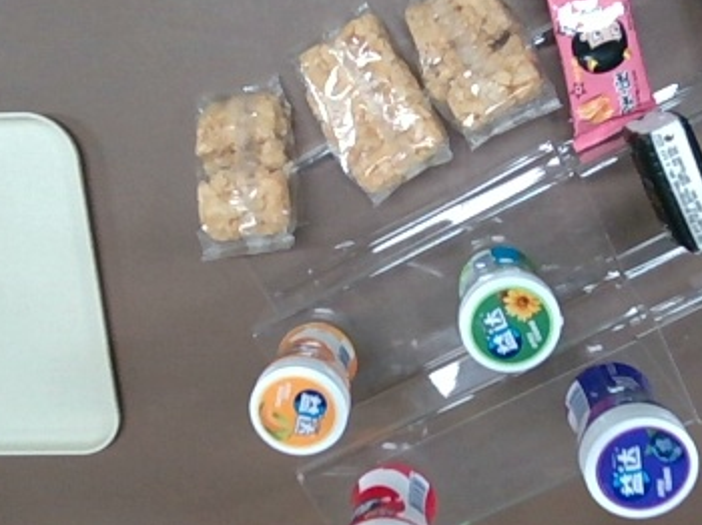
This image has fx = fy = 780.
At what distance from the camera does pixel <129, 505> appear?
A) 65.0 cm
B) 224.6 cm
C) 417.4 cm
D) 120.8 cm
A
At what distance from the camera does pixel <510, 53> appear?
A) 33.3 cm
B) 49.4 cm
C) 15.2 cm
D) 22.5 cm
B
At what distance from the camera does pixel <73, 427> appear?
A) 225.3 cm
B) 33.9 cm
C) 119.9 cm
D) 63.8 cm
D
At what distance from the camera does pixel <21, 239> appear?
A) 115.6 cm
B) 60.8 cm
B
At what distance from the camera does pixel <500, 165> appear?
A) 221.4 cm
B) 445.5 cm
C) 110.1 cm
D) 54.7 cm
D
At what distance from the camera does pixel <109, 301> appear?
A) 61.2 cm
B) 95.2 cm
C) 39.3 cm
A
